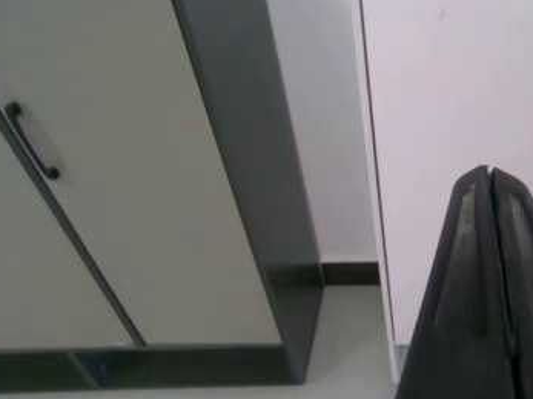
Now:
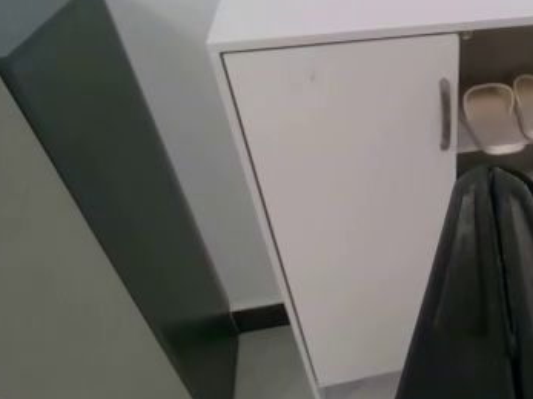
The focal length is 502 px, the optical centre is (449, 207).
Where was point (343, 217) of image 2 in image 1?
[449, 167]
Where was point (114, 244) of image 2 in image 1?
[235, 167]
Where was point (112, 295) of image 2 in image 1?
[227, 215]
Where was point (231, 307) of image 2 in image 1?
[321, 259]
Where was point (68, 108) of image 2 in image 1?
[215, 32]
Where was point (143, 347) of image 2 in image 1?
[245, 272]
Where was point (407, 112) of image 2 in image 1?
[531, 64]
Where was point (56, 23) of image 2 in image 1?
out of view
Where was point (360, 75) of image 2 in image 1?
[490, 19]
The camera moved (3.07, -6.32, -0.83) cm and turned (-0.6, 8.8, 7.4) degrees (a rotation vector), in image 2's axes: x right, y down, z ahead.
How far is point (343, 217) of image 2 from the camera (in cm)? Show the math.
Match in image 1: (449, 167)
Lens distortion: small
Without the rotation = (449, 167) rotated by (0.6, -8.8, -7.4) degrees = (366, 167)
Shift in y = 167 − 217 = -50 px
Pixels from centre = 167 − 207 = -40 px
Depth = (focal length × move down − pixels from centre × move ahead) / shift = (502 × (-6.32) − (-40) × (-0.83)) / (-50) = (-3172.64 − 33.2) / (-50) = -3205.84 / (-50) = 64.1 cm
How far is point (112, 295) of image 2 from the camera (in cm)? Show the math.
Match in image 1: (227, 215)
Lens distortion: small
Without the rotation = (227, 215) rotated by (0.6, -8.8, -7.4) degrees = (131, 246)
Shift in y = 246 − 295 = -49 px
Pixels from centre = 246 − 207 = 39 px
Depth = (focal length × move down − pixels from centre × move ahead) / shift = (502 × (-6.32) − 39 × (-0.83)) / (-49) = (-3172.64 − (-32.37)) / (-49) = -3140.27 / (-49) = 64.1 cm
